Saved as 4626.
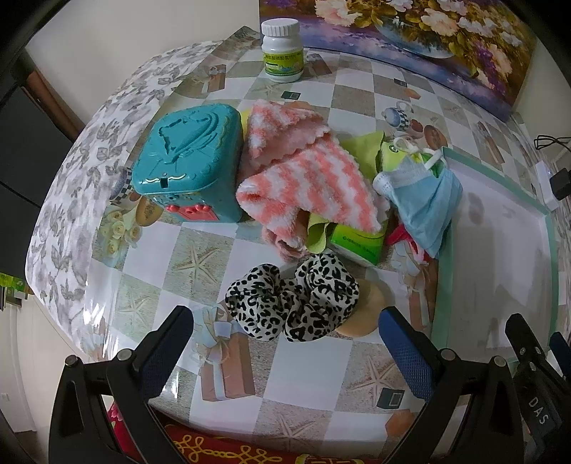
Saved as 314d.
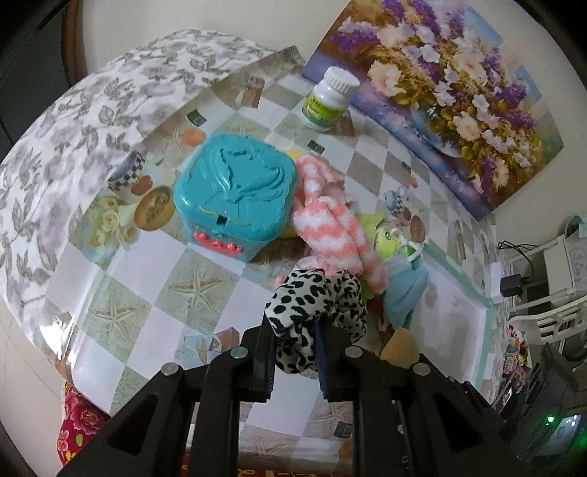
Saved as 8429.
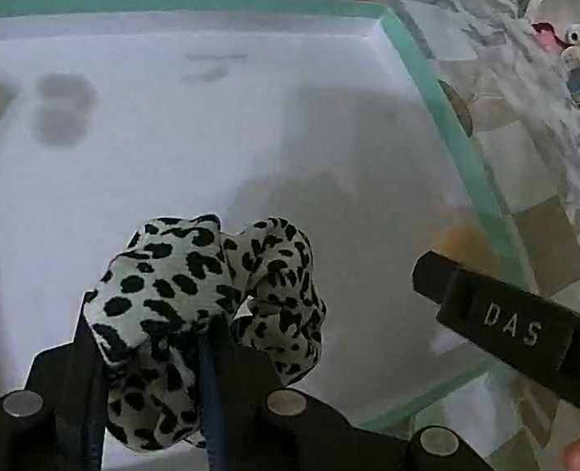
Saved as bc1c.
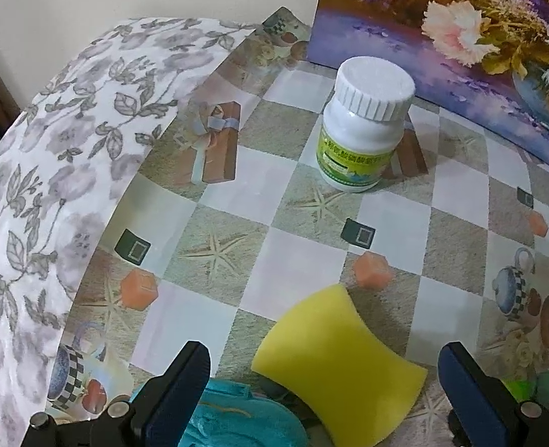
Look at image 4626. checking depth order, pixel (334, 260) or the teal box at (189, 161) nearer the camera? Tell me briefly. Should be the teal box at (189, 161).
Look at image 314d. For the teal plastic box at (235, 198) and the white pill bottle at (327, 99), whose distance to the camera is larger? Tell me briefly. My answer is the white pill bottle.
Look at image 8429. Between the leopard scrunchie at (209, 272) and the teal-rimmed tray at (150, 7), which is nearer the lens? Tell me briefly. The leopard scrunchie is the nearer one.
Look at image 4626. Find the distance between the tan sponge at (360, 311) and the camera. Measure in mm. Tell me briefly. About 159 mm from the camera.
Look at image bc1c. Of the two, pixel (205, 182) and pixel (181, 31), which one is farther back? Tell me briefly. The farther one is pixel (181, 31).
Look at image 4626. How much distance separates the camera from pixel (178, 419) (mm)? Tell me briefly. Depth: 146 mm.
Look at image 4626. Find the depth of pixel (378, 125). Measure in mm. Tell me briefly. It's roughly 235 mm from the lens.
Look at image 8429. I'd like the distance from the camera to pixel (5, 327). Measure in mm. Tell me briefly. I'd estimate 175 mm.
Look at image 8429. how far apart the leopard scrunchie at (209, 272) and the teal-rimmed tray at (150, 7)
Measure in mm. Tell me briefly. I'd say 193 mm.
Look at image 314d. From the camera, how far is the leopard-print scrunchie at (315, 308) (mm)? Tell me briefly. Its depth is about 104 mm.
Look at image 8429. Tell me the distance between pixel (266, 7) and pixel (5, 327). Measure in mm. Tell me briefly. About 228 mm, straight-line.
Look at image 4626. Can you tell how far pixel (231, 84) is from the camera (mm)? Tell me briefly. Roughly 275 mm from the viewpoint.
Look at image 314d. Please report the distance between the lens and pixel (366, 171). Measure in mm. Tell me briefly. 333 mm.
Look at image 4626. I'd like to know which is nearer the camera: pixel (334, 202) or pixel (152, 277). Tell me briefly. Pixel (334, 202), it seems.
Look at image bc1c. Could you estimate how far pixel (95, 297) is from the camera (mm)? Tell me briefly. 202 mm or so.
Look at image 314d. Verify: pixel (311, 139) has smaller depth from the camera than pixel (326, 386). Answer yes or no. No.
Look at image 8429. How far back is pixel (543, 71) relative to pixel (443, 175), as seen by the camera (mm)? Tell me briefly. Around 164 mm, I think.
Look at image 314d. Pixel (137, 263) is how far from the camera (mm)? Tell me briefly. Roughly 180 mm.
